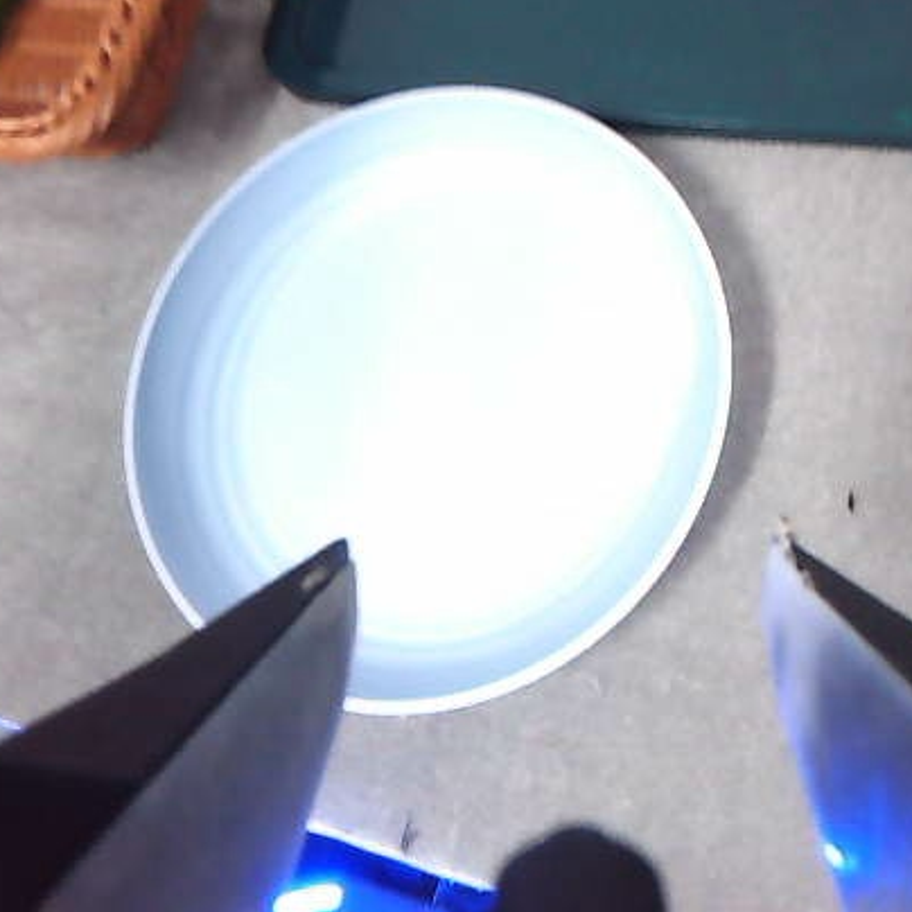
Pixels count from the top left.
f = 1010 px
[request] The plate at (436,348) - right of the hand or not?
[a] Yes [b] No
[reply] b
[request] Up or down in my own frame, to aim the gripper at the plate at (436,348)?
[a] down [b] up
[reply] a
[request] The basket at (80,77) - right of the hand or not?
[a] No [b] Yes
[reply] a
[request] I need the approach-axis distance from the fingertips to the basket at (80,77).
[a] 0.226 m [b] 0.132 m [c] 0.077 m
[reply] a
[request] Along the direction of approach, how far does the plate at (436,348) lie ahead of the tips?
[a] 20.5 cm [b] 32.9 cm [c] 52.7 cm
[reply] a
